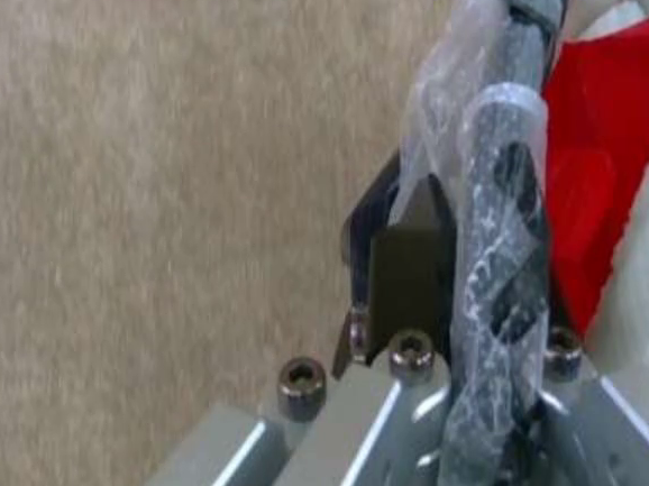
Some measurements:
1. how far is the point at (328,239) from the point at (226,272) in real life
Use centimeters. Round it.
8
2. How far from the camera would you say the point at (226,272) is? Use centimeters. Round it.
45
3. How far is the point at (224,359) located from the point at (167,36)? Use centimeters. Round it.
22
4. What's the distance from my viewpoint to the point at (224,359)? Use centimeters. Round it.
44
5. The point at (228,299) — depth? Use centimeters. Round it.
45
6. Could you estimate how far the point at (167,36) is from the camera? Use centimeters. Round it.
50
